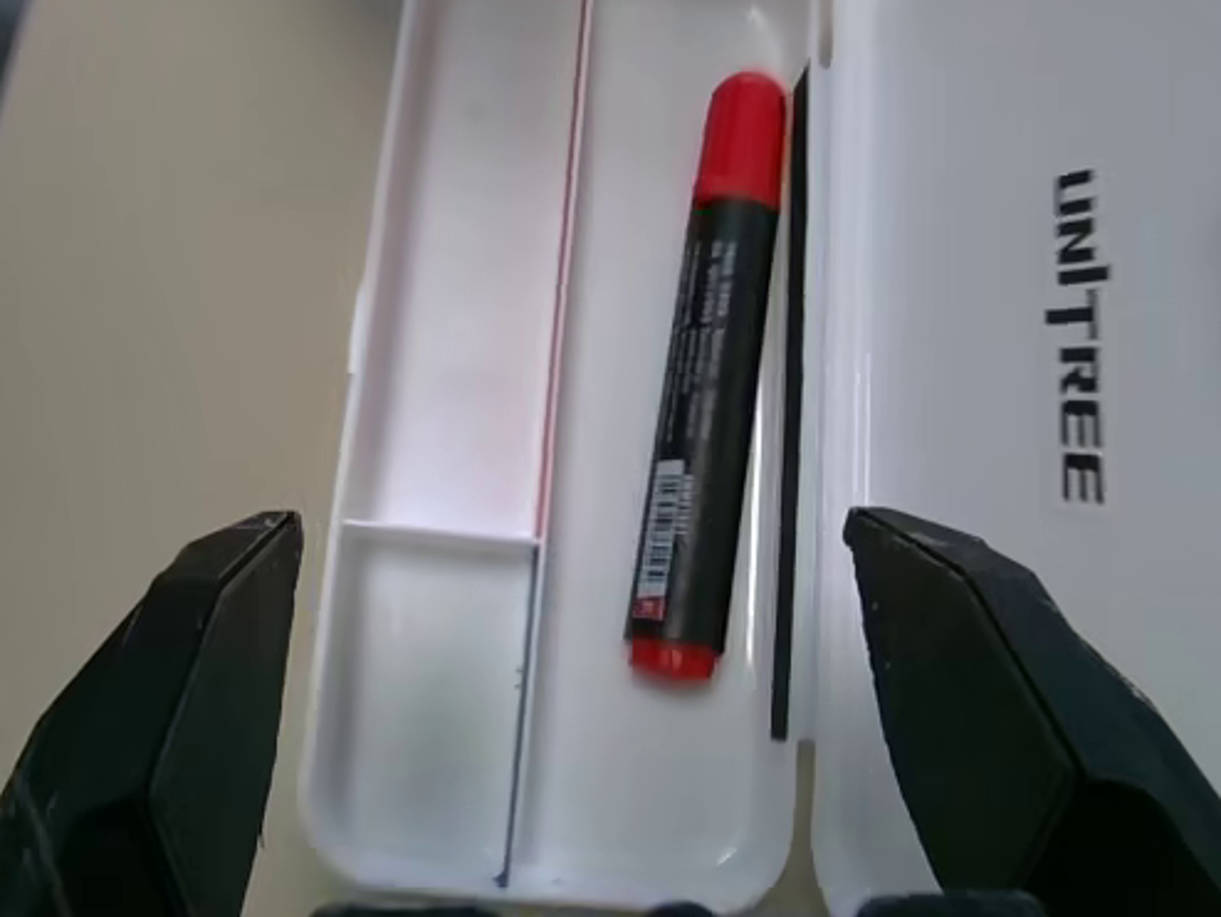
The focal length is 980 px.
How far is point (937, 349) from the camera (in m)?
0.172
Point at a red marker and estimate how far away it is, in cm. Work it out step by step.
Position in the image: (705, 394)
Edge pixels: (670, 679), (747, 71)
Size in pixels = sqrt((747 - 670)^2 + (679 - 71)^2) = 613 px
Actual size ≈ 12.6 cm
Distance from the camera = focal length * actual size / size in pixels = 980 * 12.6 / 613 = 20.1 cm
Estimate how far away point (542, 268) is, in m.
0.208
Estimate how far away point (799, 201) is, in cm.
20.2
